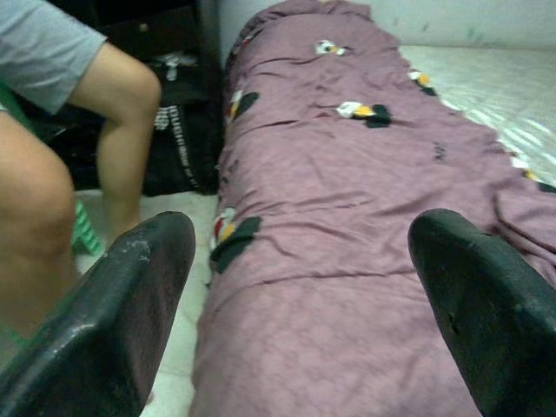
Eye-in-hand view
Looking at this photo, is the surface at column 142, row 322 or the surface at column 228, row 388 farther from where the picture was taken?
The surface at column 228, row 388.

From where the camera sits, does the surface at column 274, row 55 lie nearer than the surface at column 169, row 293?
No.

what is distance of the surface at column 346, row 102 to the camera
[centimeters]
81.3 cm.

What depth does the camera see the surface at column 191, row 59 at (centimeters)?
108.2 cm.

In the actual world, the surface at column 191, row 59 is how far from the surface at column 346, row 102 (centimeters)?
54.1 cm.

